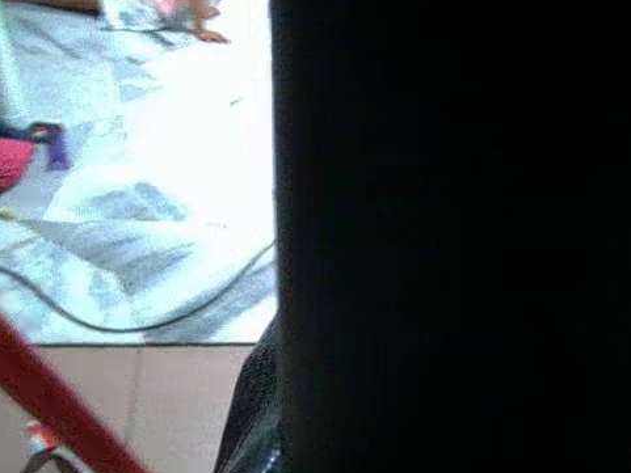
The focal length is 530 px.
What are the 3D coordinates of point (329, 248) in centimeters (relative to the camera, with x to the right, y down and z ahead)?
(0.2, 0.1, 6.2)

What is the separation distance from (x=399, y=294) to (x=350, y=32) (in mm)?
29

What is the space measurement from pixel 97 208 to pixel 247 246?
342 millimetres

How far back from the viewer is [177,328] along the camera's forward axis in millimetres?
999

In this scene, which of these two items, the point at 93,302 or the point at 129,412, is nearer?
the point at 129,412

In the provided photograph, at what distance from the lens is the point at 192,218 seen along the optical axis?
1.212 meters

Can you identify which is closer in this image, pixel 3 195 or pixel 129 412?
pixel 129 412

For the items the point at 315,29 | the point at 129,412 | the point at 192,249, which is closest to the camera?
the point at 315,29

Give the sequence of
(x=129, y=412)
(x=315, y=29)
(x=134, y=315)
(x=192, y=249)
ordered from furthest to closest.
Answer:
(x=192, y=249) > (x=134, y=315) > (x=129, y=412) > (x=315, y=29)

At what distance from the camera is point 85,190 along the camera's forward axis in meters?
1.222

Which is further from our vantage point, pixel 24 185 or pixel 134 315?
pixel 24 185

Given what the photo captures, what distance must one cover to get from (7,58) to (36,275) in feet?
1.782

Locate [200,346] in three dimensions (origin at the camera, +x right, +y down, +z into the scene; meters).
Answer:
(-0.209, 0.199, 0.976)

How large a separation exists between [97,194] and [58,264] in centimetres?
22.0

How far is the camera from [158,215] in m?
1.202

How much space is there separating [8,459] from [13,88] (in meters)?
0.869

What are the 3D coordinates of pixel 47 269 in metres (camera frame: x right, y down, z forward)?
(-0.519, 0.063, 1.048)

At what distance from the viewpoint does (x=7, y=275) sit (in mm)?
1023

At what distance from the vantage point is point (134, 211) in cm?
119.8

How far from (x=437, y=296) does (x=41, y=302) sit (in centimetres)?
107.1

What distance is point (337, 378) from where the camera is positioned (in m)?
0.068

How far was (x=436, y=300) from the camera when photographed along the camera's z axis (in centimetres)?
6.1

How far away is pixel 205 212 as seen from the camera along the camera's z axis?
4.043ft
